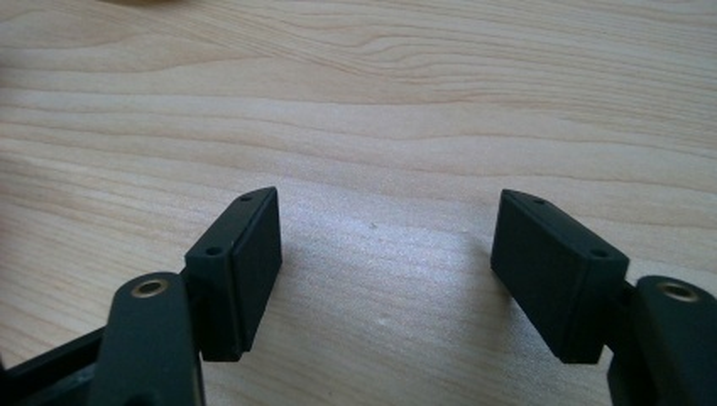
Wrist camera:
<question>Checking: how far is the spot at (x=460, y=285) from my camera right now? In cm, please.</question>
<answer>10.0</answer>
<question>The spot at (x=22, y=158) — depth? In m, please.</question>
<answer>0.121</answer>
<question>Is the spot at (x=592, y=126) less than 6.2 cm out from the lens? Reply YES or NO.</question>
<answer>NO</answer>
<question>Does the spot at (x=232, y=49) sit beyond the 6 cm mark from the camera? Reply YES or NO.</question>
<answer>YES</answer>
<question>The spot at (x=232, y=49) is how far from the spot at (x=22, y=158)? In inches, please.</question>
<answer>3.2</answer>
